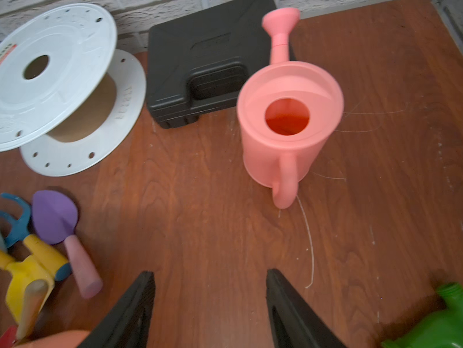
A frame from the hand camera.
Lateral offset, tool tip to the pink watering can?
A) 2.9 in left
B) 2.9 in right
B)
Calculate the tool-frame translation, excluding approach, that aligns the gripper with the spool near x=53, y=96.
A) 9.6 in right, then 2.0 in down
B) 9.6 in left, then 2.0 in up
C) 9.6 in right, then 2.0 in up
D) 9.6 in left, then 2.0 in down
B)
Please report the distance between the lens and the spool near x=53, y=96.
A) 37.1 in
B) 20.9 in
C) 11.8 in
C)
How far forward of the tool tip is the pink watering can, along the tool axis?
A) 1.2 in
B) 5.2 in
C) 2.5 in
B)
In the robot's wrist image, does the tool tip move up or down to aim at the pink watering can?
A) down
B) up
B)
